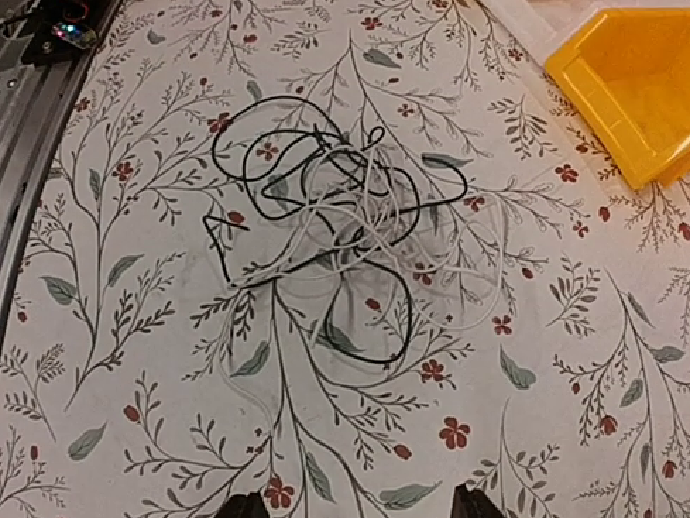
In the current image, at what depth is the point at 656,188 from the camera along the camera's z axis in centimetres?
31.1

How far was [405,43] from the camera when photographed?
0.370 meters

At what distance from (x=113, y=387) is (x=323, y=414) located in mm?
120

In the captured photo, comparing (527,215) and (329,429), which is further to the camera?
(527,215)

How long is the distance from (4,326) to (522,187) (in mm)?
356

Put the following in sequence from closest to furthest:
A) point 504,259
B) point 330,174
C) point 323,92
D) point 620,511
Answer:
point 620,511
point 504,259
point 330,174
point 323,92

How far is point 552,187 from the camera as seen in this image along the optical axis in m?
0.307

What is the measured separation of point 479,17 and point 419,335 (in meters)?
0.306

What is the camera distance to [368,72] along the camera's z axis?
1.154 ft

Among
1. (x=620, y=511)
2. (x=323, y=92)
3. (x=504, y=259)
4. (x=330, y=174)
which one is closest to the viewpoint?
(x=620, y=511)

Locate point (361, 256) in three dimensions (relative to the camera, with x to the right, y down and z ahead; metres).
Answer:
(0.010, -0.002, 0.281)

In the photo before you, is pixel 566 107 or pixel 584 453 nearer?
pixel 584 453

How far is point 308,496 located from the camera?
0.222 metres

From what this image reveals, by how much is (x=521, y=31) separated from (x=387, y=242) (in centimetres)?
21.1

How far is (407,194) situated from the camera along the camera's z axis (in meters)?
0.302

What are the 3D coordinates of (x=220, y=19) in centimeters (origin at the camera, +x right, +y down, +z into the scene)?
(-11.1, -21.5, 38.5)

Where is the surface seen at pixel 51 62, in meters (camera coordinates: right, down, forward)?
(-0.273, -0.183, 0.365)

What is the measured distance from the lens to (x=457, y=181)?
30.7 cm

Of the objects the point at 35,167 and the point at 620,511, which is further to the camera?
the point at 35,167

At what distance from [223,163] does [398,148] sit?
0.387ft

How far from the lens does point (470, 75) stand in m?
0.354

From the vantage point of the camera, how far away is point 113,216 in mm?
292

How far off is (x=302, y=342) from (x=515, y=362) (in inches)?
4.69
